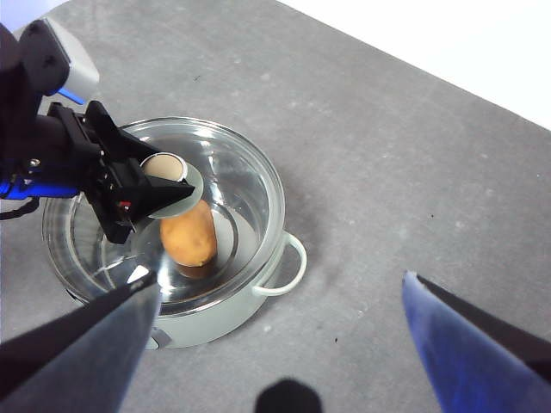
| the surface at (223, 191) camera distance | 489 millimeters |
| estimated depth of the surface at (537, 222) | 580 millimeters |
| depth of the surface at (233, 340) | 469 millimeters |
